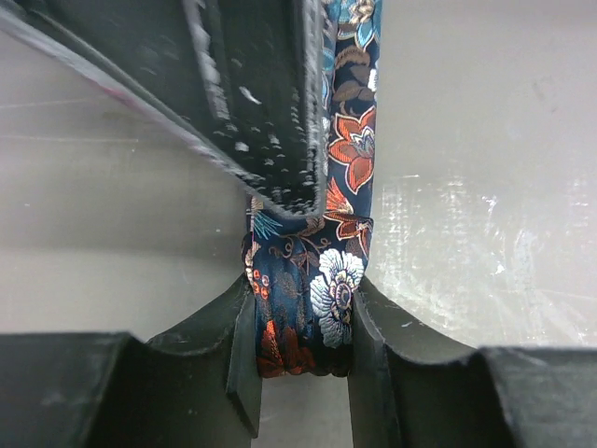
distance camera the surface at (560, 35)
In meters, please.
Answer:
Approximately 0.173 meters
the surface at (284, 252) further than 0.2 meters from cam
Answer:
No
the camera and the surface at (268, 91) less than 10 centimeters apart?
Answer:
Yes
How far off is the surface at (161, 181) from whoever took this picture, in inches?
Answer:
Approximately 6.2 inches
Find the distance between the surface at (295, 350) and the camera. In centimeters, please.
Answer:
Approximately 10.6 centimeters
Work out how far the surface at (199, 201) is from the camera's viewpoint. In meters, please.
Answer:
Approximately 0.156 meters
